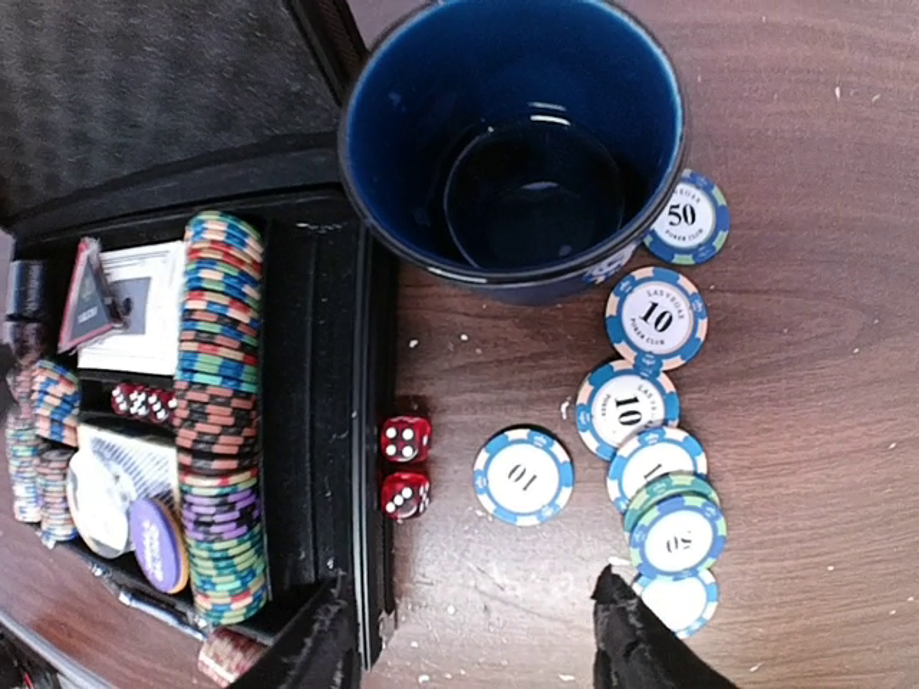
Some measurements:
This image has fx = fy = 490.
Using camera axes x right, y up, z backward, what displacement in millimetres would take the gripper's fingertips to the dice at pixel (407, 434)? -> (-25, 19, -93)
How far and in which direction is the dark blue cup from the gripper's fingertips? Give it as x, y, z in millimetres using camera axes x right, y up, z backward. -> (16, 135, -86)
